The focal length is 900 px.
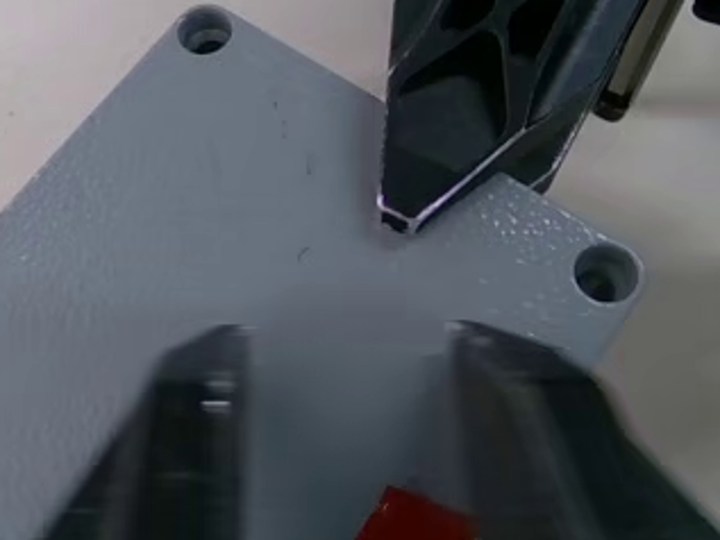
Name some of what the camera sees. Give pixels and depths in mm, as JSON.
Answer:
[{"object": "lid", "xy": [148, 250], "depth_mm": 113}]

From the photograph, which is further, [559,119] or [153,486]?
[559,119]

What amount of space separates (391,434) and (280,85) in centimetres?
5.1

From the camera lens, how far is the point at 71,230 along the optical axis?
0.11 m

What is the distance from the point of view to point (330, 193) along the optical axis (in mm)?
119

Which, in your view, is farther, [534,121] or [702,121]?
[702,121]

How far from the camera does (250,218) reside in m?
0.12

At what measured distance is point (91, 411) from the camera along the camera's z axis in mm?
103

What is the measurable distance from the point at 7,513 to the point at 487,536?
54mm

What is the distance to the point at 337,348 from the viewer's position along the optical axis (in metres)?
0.11

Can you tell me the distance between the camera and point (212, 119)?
0.12m

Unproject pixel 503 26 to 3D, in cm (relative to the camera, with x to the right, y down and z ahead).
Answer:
(1.7, -3.0, 11.3)

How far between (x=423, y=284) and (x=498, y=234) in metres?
0.01

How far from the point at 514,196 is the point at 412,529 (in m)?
0.04

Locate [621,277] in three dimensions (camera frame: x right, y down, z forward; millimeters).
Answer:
(32, 1, 115)

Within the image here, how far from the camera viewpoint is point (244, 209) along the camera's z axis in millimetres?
117

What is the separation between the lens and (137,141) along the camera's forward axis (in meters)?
0.12
